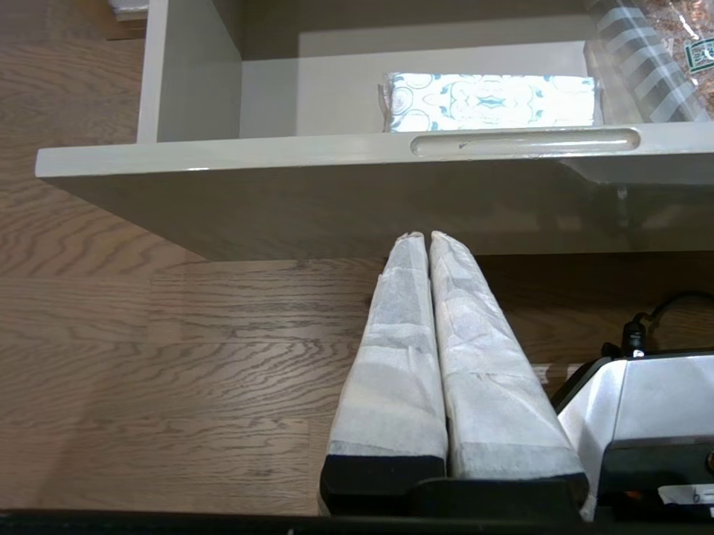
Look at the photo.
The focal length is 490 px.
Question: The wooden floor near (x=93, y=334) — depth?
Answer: 92.0 cm

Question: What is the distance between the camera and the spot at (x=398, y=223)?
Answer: 36.7 cm

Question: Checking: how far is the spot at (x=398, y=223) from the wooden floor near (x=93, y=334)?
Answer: 77.3 cm

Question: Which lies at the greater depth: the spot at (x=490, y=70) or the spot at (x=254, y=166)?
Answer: the spot at (x=490, y=70)

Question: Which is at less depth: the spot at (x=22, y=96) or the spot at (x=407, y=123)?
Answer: the spot at (x=407, y=123)

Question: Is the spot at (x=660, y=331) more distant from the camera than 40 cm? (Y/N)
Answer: Y

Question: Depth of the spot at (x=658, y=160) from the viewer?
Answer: 25.8 cm

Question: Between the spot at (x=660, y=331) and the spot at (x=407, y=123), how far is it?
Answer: 61.7 cm

